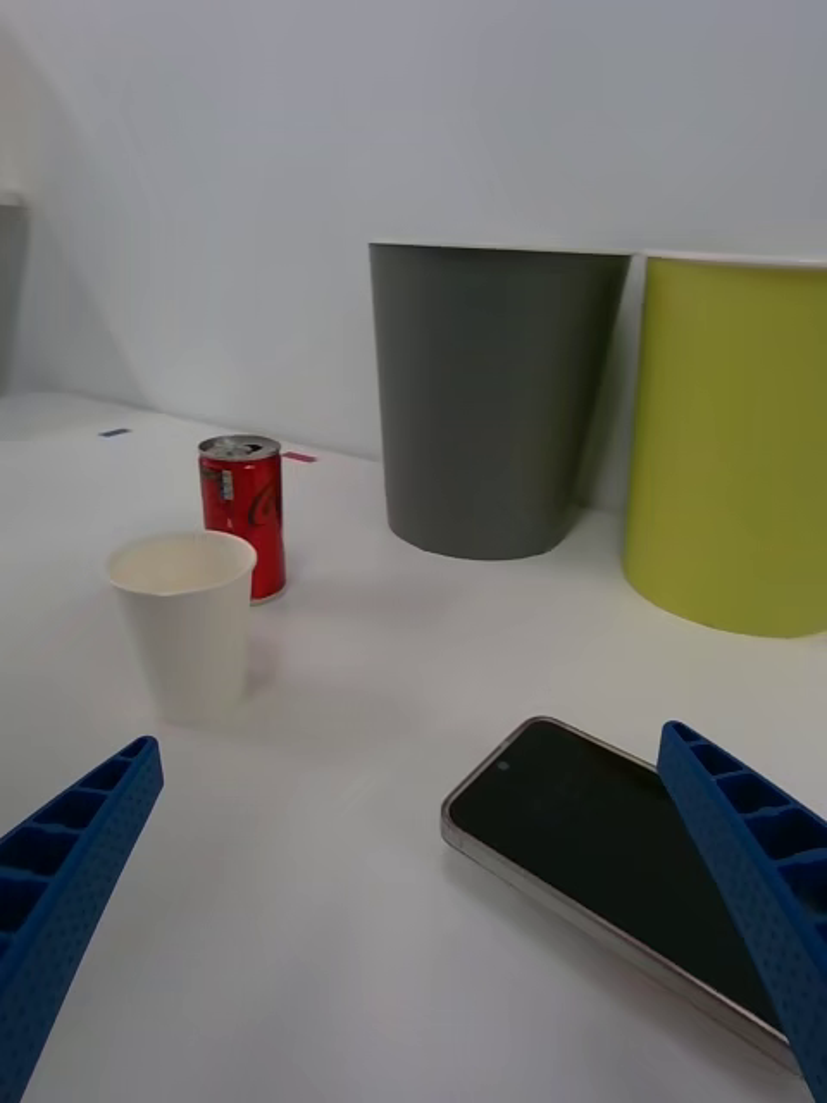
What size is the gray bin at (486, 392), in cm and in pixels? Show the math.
True span ≈ 22.5 cm
Edge pixels: (486, 559), (500, 251)
Span in the image = sqrt((500 - 486)^2 + (559 - 251)^2) = 308 px
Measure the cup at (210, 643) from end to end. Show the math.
True span ≈ 9.5 cm
Edge pixels: (171, 535), (232, 703)
Span in the image = sqrt((232 - 171)^2 + (703 - 535)^2) = 179 px
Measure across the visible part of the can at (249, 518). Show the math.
True span ≈ 4.9 cm
Edge pixels: (203, 520), (280, 517)
Span in the image = sqrt((280 - 203)^2 + (520 - 517)^2) = 77 px
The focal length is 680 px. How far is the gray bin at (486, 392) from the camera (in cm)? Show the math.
Distance = focal length * true span / span in the image = 680 * 22.5 / 308 = 49.7 cm
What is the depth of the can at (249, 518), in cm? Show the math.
Distance = focal length * true span / span in the image = 680 * 4.9 / 77 = 43.3 cm
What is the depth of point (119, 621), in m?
0.431
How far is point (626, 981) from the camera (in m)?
0.232
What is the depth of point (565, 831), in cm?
24.4
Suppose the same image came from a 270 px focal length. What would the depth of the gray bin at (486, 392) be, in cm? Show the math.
Distance = focal length * true span / span in the image = 270 * 22.5 / 308 = 19.7 cm
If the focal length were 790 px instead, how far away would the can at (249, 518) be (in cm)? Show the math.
Distance = focal length * true span / span in the image = 790 * 4.9 / 77 = 50.3 cm
